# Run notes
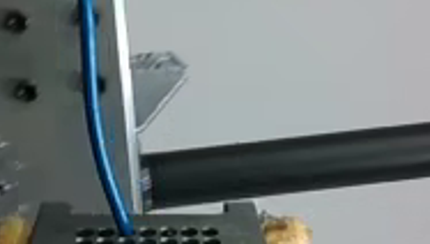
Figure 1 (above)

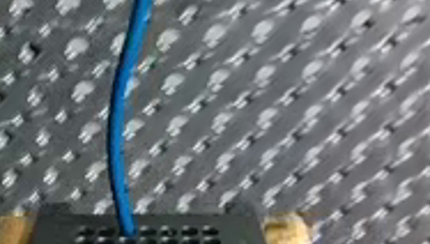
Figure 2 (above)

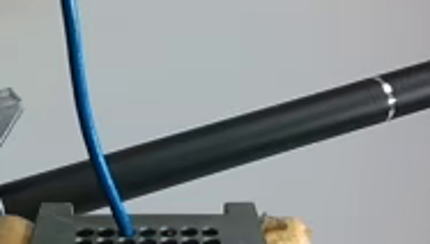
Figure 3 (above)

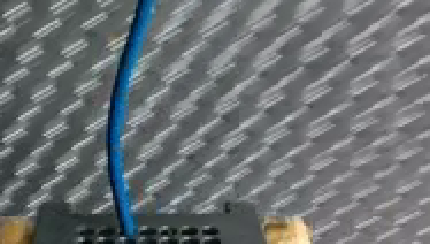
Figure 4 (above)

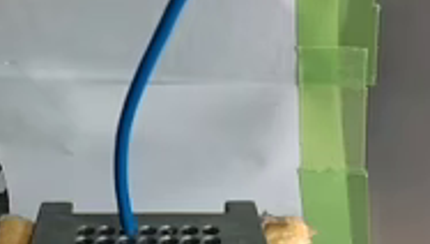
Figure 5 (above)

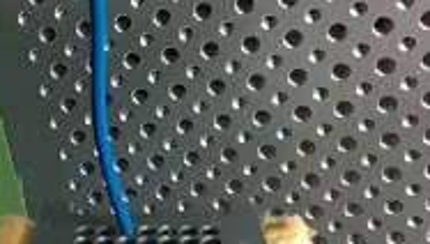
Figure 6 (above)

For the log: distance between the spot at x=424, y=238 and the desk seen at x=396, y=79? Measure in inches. 3.8
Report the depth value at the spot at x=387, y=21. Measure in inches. 13.2
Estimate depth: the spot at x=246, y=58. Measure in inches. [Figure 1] 13.6
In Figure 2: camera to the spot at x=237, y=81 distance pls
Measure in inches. 11.9
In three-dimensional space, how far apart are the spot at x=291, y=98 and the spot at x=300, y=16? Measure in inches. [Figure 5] 2.2
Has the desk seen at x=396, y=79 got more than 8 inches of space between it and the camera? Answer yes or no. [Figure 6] yes
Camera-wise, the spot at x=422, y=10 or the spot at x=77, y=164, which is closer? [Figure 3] spot at x=77, y=164
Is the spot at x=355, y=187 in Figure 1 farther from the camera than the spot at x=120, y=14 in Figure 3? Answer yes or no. no
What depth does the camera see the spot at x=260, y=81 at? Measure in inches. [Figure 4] 12.2
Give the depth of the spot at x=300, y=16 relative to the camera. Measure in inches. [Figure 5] 15.6
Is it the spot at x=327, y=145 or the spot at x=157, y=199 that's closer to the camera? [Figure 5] spot at x=327, y=145
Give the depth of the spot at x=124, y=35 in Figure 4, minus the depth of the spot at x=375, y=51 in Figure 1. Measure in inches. -2.8
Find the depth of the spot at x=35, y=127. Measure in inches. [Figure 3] 37.0
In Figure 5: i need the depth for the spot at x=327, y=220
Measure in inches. 19.1
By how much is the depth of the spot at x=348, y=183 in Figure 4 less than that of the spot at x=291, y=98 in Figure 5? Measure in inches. 3.4
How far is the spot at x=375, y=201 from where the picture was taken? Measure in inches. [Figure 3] 49.4
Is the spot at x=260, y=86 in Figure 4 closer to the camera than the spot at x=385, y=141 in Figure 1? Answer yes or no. yes
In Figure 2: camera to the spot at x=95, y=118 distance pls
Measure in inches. 12.0
